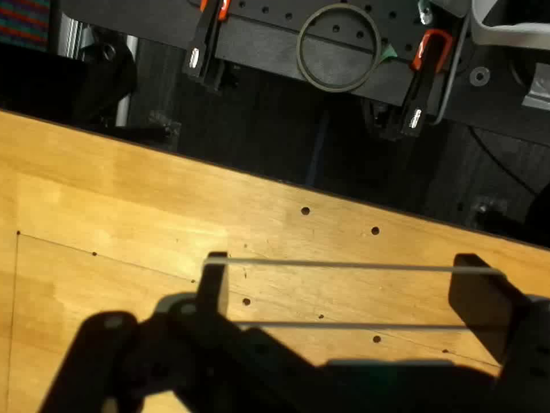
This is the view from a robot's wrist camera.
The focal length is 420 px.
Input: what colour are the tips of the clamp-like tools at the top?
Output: they're orange-red.
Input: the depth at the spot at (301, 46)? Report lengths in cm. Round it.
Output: 41 centimeters
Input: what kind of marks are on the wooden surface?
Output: it has small dark holes and some thin dark lines on it.
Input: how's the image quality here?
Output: a bit soft and grainy, with dark shadows
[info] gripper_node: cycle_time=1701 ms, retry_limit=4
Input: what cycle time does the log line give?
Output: the log line gives a cycle time of 1701 ms.
